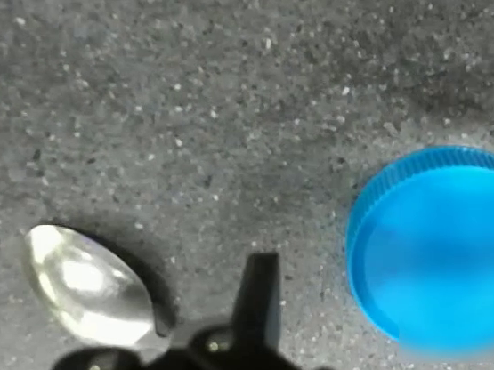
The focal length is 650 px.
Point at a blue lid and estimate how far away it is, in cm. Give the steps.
Pixel: (454, 232)
Edge pixels: (455, 147), (455, 353)
Apparent size = 353 − 147 = 206 px
Physical size ≈ 7.4 cm
Depth = focal length × physical size ÷ apparent size = 650 × 7.4 ÷ 206 = 23.3 cm
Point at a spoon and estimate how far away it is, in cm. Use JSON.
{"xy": [86, 284], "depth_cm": 23.5}
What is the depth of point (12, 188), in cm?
22.6
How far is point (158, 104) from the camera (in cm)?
21.5
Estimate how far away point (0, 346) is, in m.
0.253
